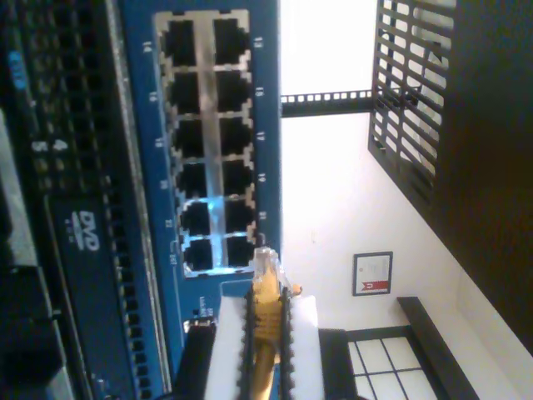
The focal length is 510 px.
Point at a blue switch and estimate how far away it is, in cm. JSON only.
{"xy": [142, 125], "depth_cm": 15.4}
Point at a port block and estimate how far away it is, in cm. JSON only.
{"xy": [210, 142], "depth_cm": 16.0}
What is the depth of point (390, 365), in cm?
462.4
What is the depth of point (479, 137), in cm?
35.0
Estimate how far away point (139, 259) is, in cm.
16.4
